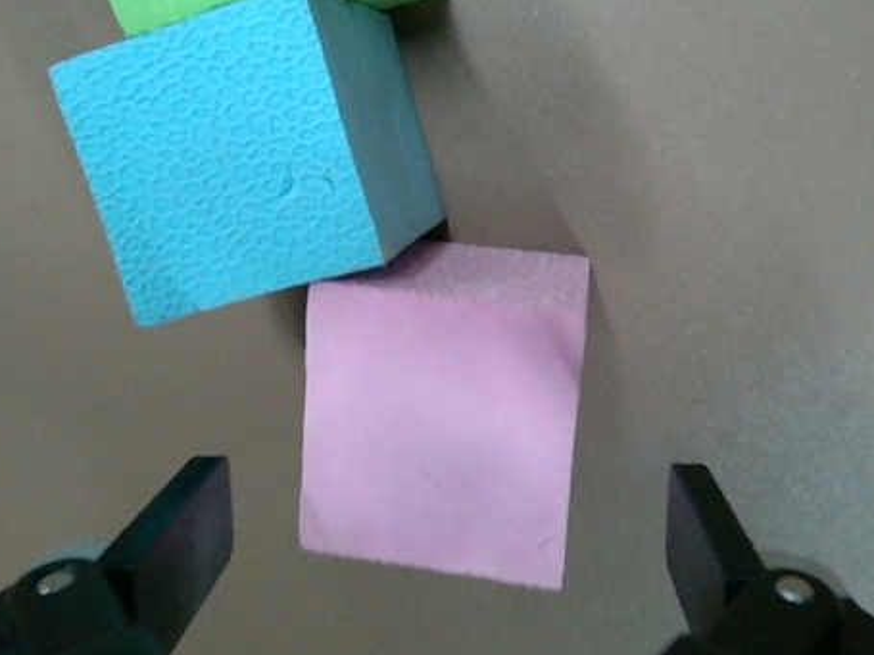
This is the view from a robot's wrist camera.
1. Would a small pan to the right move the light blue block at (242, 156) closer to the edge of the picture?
yes
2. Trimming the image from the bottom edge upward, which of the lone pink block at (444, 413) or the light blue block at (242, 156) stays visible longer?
the light blue block
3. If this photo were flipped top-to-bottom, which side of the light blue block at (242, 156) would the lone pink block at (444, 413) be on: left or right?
right
